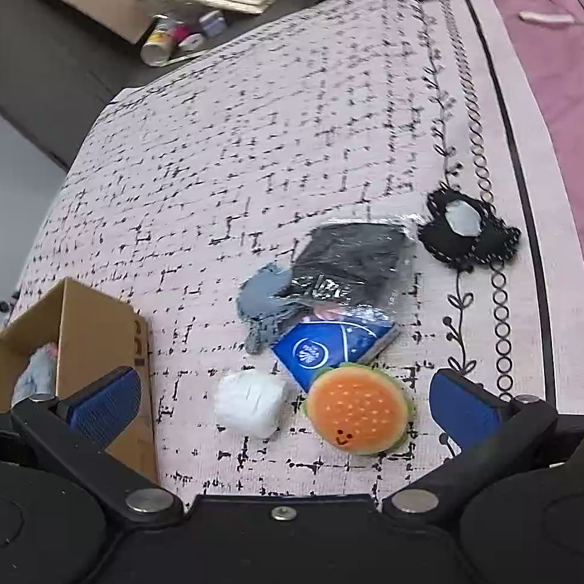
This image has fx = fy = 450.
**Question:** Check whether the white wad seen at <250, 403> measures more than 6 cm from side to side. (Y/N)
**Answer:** N

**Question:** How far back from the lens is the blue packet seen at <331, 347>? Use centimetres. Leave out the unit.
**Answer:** 27.3

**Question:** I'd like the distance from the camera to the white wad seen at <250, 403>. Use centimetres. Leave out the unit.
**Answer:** 27.5

